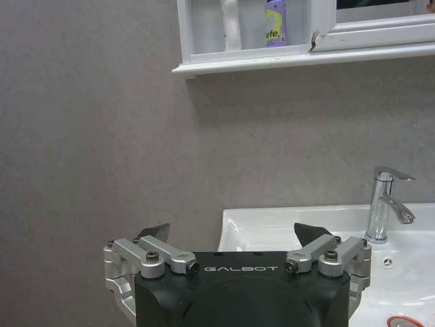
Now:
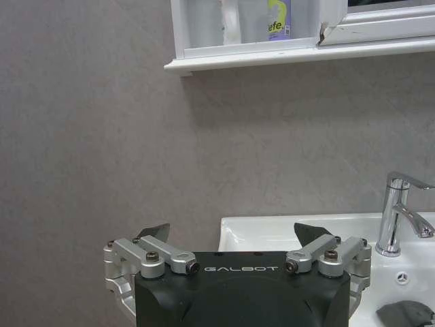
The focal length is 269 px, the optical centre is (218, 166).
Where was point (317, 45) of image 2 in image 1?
[309, 51]
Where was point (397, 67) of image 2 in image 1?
[382, 70]
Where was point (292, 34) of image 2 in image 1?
[287, 41]
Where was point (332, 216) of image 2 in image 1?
[325, 208]
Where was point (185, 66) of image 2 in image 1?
[191, 70]
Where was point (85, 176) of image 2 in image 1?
[95, 172]
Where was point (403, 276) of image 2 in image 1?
[388, 260]
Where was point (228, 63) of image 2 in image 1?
[229, 68]
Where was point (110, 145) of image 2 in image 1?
[119, 143]
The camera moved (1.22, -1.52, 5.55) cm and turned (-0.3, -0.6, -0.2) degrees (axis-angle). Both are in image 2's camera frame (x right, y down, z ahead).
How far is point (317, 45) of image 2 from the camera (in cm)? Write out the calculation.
Match in image 1: (309, 51)
Lens distortion: small
With the camera's turn undone = (309, 51) rotated by (0.3, 0.6, 0.2) degrees = (313, 49)
Shift in x = 313 − 317 = -4 px, too small to triangulate
Estimated depth ≈ 50.1 cm
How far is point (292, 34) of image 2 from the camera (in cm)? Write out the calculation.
Match in image 1: (287, 41)
Lens distortion: small
With the camera's turn undone = (287, 41) rotated by (0.3, 0.6, 0.2) degrees = (291, 39)
Shift in y = 39 − 34 = 5 px, too small to triangulate
Estimated depth ≈ 59.7 cm
